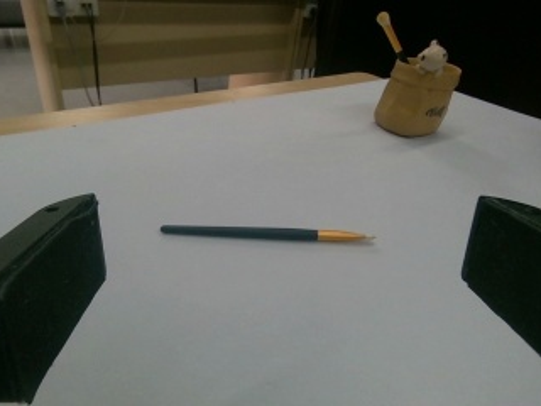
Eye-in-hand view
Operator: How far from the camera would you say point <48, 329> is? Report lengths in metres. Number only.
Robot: 0.066
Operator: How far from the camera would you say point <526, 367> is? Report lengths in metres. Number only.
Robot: 0.202
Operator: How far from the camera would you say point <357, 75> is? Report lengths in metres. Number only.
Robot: 0.742
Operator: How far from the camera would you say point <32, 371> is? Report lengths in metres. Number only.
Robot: 0.061
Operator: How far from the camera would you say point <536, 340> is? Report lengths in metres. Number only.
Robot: 0.078
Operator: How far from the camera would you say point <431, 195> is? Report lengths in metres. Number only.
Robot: 0.341
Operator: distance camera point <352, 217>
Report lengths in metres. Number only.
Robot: 0.296
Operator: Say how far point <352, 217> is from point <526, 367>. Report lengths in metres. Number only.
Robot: 0.139
